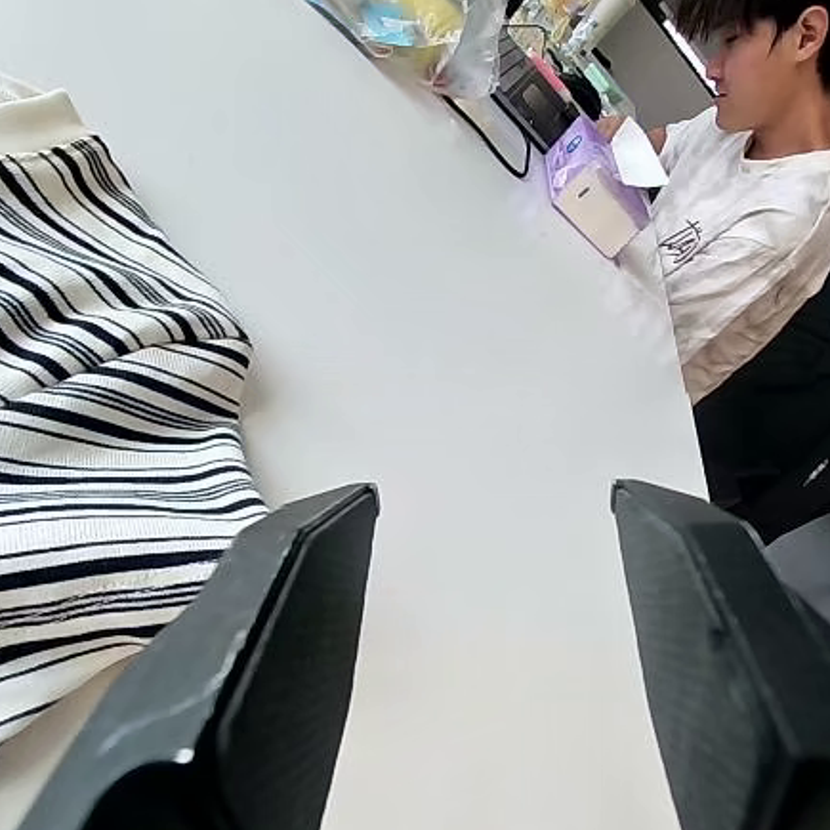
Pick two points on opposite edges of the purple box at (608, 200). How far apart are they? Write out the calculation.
Real size ≈ 14.5 cm
Endpoints: (555, 144), (638, 231)
Apparent size = √((638 - 555)² + (231 - 144)²) = 120 px
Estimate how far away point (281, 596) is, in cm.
6.6
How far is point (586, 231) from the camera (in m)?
0.642
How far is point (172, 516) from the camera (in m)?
0.159
